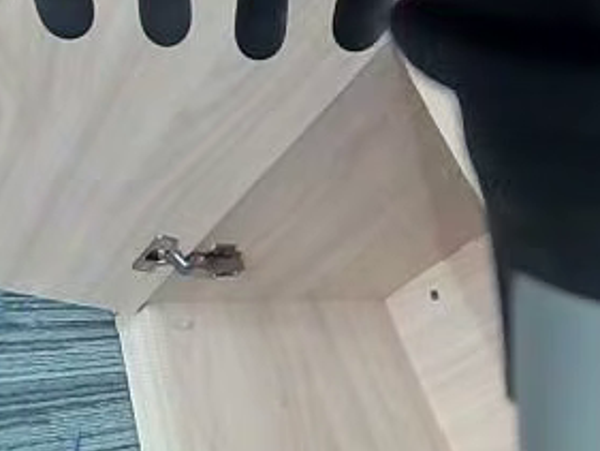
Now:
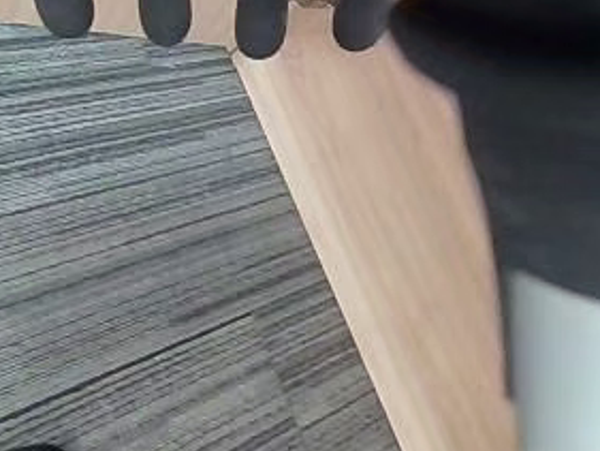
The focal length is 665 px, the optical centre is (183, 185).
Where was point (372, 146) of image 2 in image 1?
out of view
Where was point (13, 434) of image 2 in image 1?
out of view
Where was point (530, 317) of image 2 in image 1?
on the gripper
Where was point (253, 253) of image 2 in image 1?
out of view
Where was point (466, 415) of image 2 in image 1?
out of view
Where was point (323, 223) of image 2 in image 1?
out of view
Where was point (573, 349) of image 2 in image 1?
on the gripper
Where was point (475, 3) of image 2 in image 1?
on the gripper
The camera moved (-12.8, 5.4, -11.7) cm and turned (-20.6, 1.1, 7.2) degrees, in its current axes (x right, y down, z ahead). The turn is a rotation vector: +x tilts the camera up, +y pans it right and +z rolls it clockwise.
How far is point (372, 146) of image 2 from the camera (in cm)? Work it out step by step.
In image 1: out of view, so can't triangulate
Depth ≈ 69.2 cm
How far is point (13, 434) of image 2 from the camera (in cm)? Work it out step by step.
In image 1: out of view, so can't triangulate
Depth ≈ 51.3 cm
